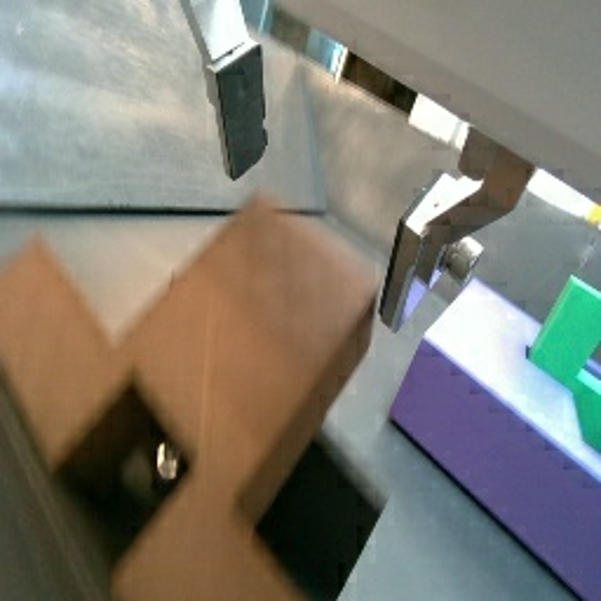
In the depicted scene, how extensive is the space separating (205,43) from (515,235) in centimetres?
46.3

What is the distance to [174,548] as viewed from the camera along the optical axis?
95 millimetres

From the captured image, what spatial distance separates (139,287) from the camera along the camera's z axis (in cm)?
24.6

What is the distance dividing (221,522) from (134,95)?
0.328m

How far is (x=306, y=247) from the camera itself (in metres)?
0.134

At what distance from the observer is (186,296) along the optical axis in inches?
5.05

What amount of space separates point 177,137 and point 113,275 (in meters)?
0.164

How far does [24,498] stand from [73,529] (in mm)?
13

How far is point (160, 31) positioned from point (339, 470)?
387mm

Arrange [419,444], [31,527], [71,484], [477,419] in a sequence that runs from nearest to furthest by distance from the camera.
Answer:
[31,527] → [71,484] → [477,419] → [419,444]

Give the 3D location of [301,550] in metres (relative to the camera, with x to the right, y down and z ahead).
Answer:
(0.003, 0.074, 0.143)

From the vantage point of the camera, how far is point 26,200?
0.249 m

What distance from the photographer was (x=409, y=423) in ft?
0.799

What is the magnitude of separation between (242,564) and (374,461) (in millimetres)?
142

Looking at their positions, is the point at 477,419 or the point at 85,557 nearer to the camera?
the point at 85,557

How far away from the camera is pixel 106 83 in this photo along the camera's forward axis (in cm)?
31.4

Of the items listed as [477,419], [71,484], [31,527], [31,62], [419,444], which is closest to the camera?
[31,527]

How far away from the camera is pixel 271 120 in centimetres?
51.1

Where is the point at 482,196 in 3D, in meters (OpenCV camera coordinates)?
(0.047, -0.019, 0.090)

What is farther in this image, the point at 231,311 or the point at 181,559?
the point at 231,311

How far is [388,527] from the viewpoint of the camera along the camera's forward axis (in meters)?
0.187

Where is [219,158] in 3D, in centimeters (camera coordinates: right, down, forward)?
(-8.3, -11.8, 40.7)

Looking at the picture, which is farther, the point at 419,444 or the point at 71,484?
the point at 419,444
